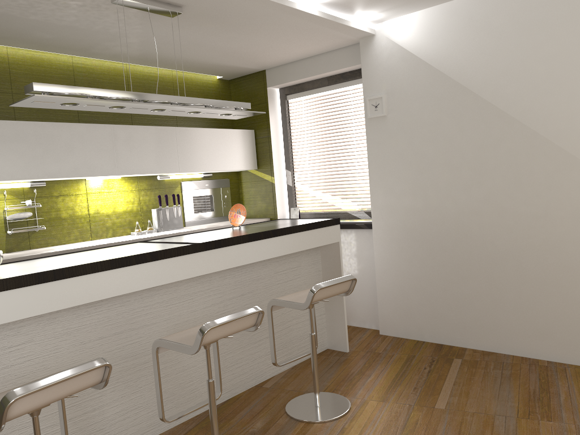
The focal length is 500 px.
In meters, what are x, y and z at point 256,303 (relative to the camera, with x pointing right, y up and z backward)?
(-0.24, -0.64, -3.70)

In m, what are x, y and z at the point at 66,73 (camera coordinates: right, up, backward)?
(-1.90, 1.23, -4.28)

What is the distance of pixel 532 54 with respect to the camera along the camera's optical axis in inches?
140

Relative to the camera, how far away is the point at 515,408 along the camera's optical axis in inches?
119

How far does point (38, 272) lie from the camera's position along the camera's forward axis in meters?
2.32

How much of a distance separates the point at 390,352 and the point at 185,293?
187 cm

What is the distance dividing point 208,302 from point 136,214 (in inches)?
70.6

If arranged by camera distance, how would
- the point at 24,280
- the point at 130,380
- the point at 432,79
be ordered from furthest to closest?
the point at 432,79 > the point at 130,380 > the point at 24,280

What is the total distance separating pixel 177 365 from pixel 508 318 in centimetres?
249

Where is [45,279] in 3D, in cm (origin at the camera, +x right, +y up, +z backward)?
(-114, -29, -234)

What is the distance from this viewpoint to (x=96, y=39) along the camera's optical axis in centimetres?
387

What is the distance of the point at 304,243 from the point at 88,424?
6.12ft

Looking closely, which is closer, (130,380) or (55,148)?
(130,380)

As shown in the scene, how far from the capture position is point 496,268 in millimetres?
3870

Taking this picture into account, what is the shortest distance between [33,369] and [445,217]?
309cm

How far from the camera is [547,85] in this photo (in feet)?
11.5

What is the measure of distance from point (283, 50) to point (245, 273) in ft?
7.21

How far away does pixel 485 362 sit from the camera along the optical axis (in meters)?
3.77

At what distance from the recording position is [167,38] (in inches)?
156

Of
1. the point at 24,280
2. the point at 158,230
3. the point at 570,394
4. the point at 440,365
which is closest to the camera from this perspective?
the point at 24,280

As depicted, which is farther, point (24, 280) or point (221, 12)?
point (221, 12)

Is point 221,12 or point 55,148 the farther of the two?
point 55,148

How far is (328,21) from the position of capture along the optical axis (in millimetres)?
3878
